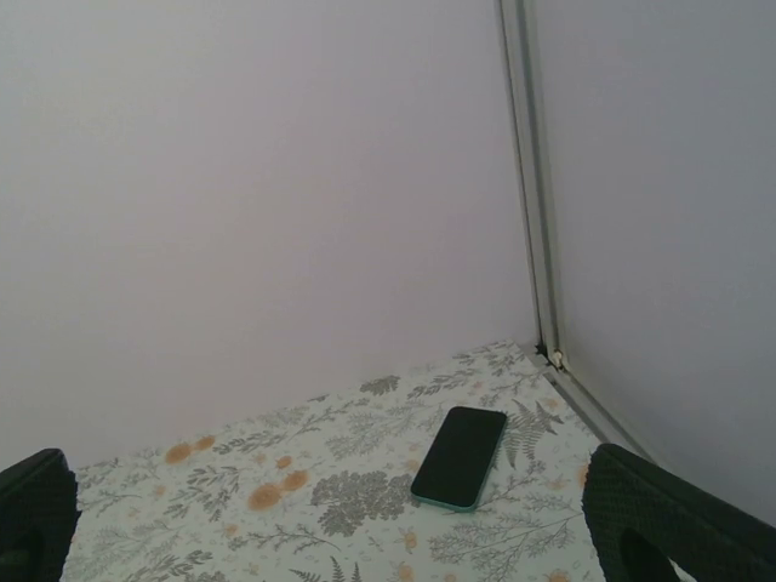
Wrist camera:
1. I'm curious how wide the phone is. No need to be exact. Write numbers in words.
seven centimetres
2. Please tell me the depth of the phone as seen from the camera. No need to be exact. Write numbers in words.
fifty-five centimetres
